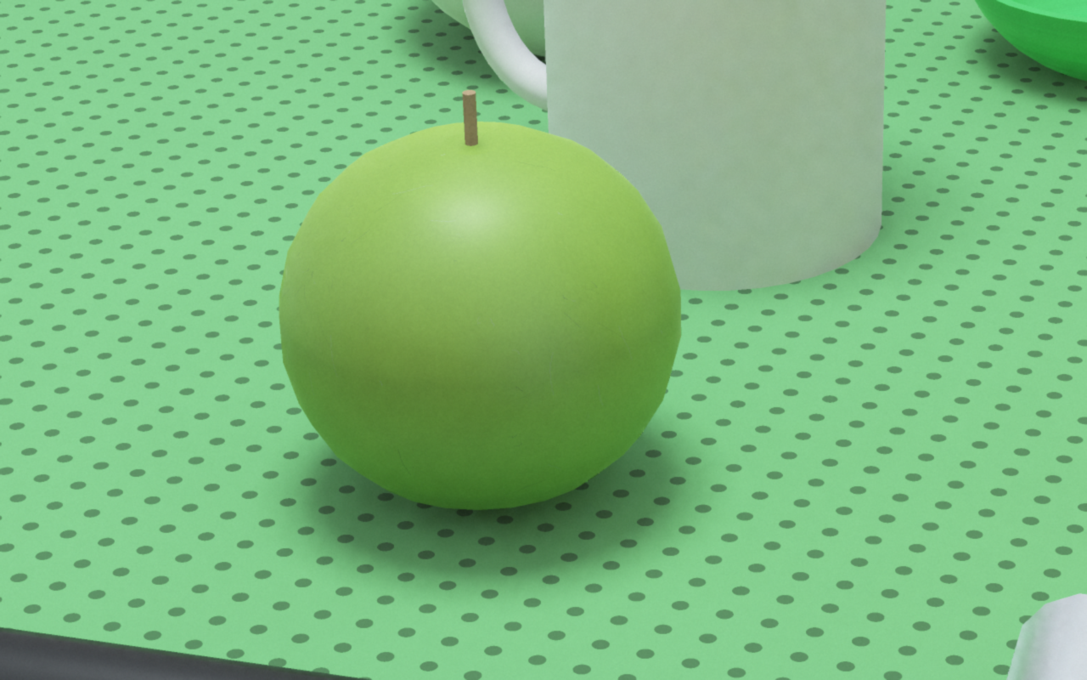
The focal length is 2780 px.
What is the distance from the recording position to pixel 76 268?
0.647m

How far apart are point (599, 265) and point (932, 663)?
0.305ft

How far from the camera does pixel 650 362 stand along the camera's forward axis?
51.6 cm

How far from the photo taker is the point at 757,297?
62.0cm

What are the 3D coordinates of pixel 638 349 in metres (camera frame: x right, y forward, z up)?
(0.017, 0.511, -0.002)

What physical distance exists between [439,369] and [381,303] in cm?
1.6

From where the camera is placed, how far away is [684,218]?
61.7 centimetres

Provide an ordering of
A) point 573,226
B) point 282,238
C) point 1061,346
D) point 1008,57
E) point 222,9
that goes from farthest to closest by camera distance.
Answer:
point 222,9, point 1008,57, point 282,238, point 1061,346, point 573,226

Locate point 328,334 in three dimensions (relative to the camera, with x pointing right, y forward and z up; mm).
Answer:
(-39, 508, 1)

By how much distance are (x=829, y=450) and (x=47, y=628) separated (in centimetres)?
15.9

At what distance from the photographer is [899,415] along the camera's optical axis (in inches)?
22.37

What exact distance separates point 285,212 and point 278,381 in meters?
0.089

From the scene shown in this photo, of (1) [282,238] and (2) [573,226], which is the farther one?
(1) [282,238]

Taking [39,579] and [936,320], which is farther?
[936,320]

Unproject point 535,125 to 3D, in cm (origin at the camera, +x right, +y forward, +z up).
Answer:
(-0.2, 71.6, 5.5)

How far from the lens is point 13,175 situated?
0.698 metres

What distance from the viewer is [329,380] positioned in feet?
1.676

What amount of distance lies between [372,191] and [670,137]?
0.115m

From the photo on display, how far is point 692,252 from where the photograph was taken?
24.42 inches

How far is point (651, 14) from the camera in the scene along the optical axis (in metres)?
0.598

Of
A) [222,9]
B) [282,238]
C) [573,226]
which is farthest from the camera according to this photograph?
[222,9]

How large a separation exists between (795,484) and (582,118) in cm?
11.7

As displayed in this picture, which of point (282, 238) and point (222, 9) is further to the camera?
point (222, 9)
